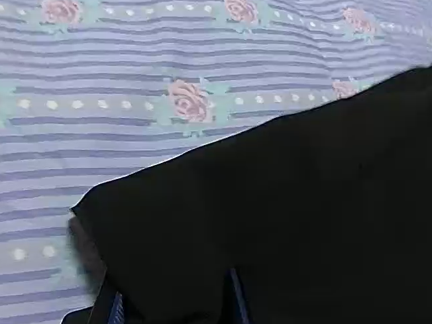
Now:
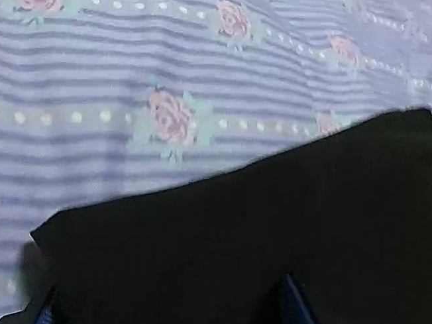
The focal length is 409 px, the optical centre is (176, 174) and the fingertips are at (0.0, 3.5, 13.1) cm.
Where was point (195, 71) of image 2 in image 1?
[208, 58]
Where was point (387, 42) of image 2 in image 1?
[405, 5]
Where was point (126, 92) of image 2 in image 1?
[145, 84]
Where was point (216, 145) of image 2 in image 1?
[234, 120]
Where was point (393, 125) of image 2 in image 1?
[411, 81]
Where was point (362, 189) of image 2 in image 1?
[373, 142]
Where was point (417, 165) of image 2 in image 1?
out of view
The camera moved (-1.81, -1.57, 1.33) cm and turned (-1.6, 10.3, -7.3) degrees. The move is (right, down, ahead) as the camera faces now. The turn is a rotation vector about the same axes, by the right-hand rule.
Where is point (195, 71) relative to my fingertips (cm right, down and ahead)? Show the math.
Match in image 1: (208, 58)
Lens distortion: small
With the camera's turn undone = (208, 58) rotated by (1.6, -10.3, 7.3) degrees = (150, 46)
Shift in x = 150 − 195 = -45 px
Pixels from centre = 150 − 176 = -26 px
Depth = (focal length × move right − pixels from centre × move ahead) ÷ shift = (409 × (-1.81) − (-26) × 1.33) ÷ (-45) = (-740.29 − (-34.58)) ÷ (-45) = -705.71 ÷ (-45) = 15.7 cm
Right of the camera ≈ 0.8 cm
Down from the camera ≈ -4.1 cm
From the fingertips = (right, down, depth) − fingertips = (0.8, -4.1, 15.7) − (0.0, 3.5, 13.1) = (0.8, -7.6, 2.6) cm
Would the fingertips close on that exact spot? no
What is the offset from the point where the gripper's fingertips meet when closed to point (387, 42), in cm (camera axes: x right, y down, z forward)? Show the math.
Match in image 1: (405, 5)
Lens distortion: too large to triangulate
Depth by eye ≈ 28.0 cm
Right of the camera ≈ 16.7 cm
Down from the camera ≈ -10.5 cm
From the fingertips = (right, down, depth) − fingertips = (16.7, -10.5, 28.0) − (0.0, 3.5, 13.1) = (16.7, -14.0, 14.9) cm
Would the fingertips close on that exact spot? no
